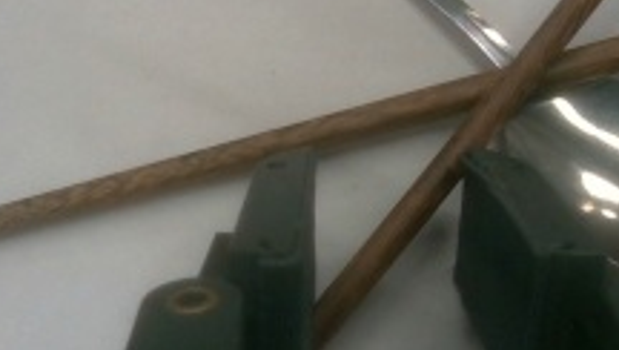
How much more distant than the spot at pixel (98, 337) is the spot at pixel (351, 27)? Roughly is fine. 3 cm
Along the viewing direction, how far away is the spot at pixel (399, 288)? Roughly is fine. 11 cm
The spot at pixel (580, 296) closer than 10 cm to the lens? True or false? True
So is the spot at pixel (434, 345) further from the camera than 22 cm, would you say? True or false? False
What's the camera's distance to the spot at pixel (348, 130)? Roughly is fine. 12 cm
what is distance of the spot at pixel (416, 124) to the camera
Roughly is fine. 12 cm
